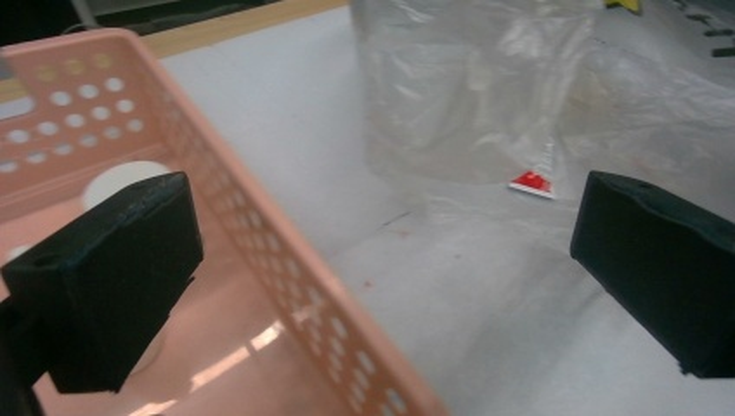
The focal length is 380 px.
So how far away from us is point <598, 351> in this picture? Reply in plain English.
About 8.0 in from the camera.
Which object, point <174, 354> or point <602, 148>, has more distance to the camera? Reply in plain English.
The more distant is point <602, 148>.
Does the camera see point <226, 82> from a shorter distance than point <9, 203>?
No
Range to point <491, 335>? Reply in plain English.
That's 8.1 in.
Point <44, 196> is how far from the camera? Reply in plain English.
Estimated at 9.6 in.
